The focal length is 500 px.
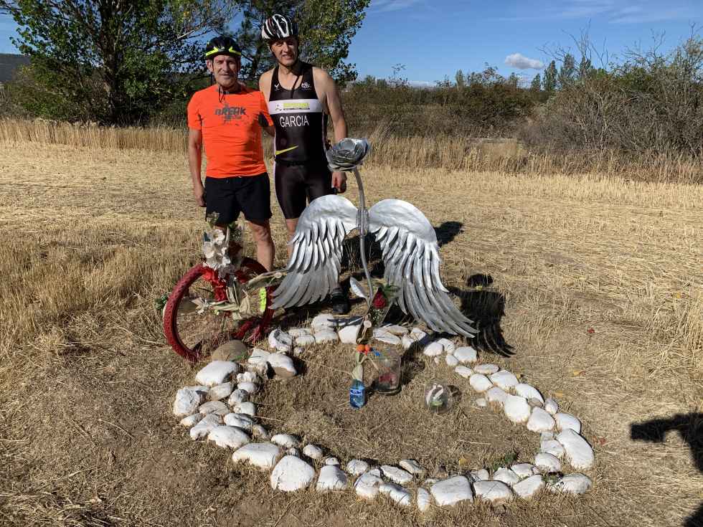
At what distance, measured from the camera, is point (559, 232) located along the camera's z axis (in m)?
6.69

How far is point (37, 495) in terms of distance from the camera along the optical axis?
7.59ft

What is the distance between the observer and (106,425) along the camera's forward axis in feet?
9.14

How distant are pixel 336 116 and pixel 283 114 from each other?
1.27 ft

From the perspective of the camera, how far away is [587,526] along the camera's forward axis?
2.29 m

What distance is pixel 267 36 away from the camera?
3426 millimetres

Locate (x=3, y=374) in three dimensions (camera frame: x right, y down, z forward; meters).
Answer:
(-2.16, 0.69, 3.10)

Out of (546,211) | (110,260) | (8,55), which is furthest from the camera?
(8,55)

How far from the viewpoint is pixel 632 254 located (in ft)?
18.9

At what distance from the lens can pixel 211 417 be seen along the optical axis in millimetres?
2828

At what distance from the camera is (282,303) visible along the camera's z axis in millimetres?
3035

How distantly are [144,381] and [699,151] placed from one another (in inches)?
566

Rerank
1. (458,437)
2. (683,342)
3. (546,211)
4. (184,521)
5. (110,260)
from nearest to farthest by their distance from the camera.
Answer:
(184,521) → (458,437) → (683,342) → (110,260) → (546,211)

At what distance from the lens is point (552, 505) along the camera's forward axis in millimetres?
2354

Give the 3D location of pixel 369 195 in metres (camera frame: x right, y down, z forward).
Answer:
(0.31, -1.19, 8.70)

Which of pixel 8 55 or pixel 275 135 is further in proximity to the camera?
pixel 8 55

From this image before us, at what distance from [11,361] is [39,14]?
54.0 ft

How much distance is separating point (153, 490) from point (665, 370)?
328cm

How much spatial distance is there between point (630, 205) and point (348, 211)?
23.6 feet

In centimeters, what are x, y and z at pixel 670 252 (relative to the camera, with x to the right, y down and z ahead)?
(373, -13, 584)

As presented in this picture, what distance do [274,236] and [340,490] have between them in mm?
4088

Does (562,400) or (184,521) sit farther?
(562,400)

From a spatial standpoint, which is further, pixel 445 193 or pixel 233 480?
pixel 445 193
